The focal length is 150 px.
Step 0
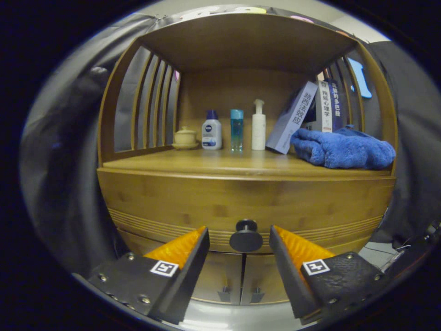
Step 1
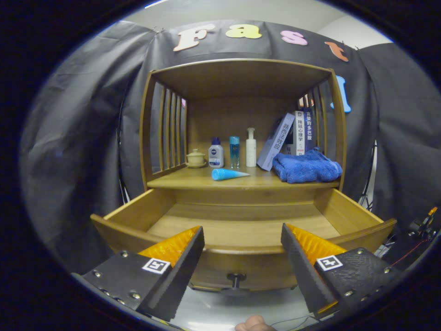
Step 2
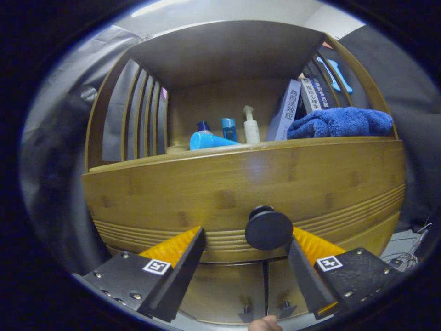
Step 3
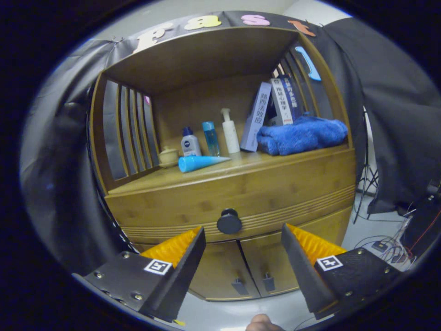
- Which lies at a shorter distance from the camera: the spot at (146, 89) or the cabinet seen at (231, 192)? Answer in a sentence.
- The cabinet seen at (231, 192) is nearer.
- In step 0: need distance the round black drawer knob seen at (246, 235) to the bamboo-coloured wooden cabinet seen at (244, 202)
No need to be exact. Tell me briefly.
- About 55 millimetres apart.
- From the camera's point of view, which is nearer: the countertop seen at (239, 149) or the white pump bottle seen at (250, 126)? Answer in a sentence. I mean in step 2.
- The countertop is closer.
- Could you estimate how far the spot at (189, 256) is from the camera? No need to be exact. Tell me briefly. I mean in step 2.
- Approximately 93 millimetres.
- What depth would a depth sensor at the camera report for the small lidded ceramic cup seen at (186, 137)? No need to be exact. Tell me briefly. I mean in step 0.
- Around 447 millimetres.
